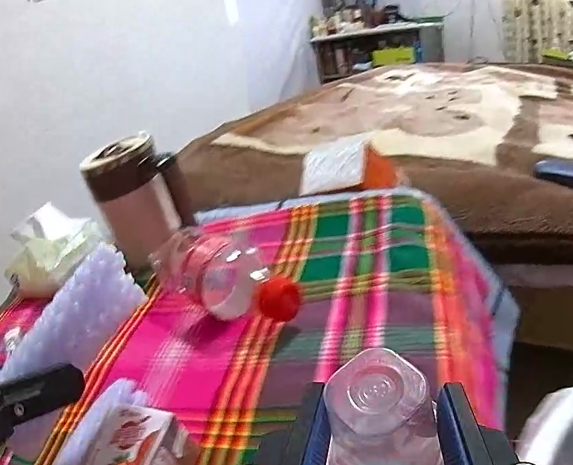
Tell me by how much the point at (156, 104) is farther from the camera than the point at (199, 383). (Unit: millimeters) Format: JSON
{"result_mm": 1354}
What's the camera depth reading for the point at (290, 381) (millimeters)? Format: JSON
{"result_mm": 249}
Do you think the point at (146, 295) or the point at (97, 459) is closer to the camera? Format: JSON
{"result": "point at (97, 459)"}
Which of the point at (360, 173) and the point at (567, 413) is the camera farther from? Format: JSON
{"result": "point at (360, 173)"}
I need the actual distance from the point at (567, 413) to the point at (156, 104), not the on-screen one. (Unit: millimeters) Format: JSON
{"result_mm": 1730}
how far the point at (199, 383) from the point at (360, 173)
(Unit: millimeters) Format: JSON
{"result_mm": 303}
